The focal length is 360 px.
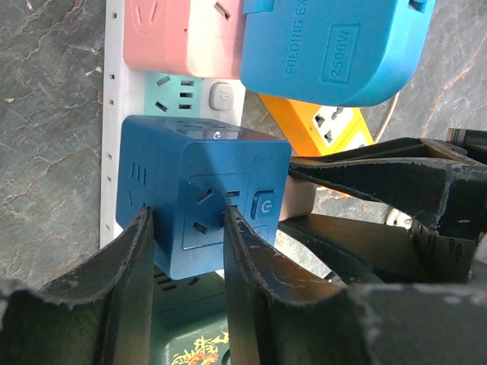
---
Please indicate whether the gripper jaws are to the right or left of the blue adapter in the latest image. Left.
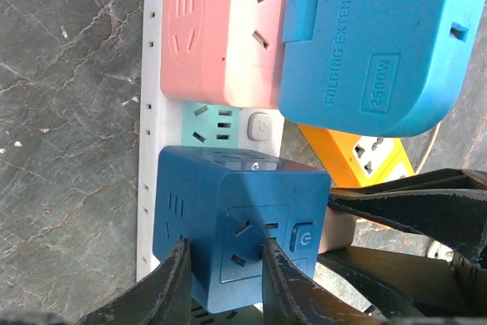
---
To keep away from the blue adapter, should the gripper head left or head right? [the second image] Left.
